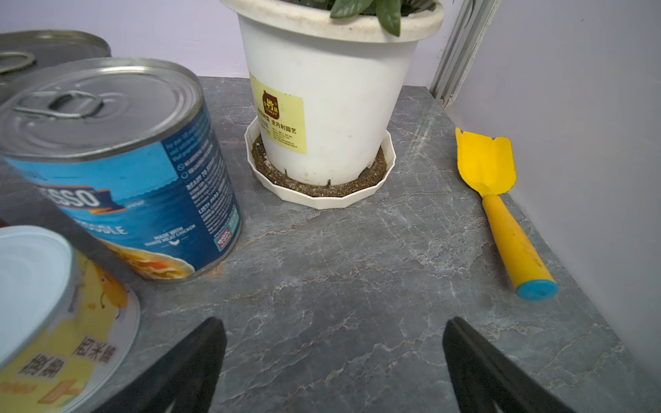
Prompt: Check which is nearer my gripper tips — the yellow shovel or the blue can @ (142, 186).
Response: The blue can is nearer.

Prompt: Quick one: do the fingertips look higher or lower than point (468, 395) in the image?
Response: The fingertips are higher in the image.

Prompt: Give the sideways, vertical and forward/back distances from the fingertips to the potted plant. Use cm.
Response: 0.8 cm left, 7.0 cm up and 11.7 cm forward in the gripper frame.

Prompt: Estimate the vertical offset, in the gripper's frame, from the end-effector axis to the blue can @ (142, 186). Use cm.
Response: The up/down offset of the blue can @ (142, 186) from the tool axis, in the gripper frame, is 4.5 cm up.

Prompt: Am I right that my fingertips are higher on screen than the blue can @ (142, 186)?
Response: No.

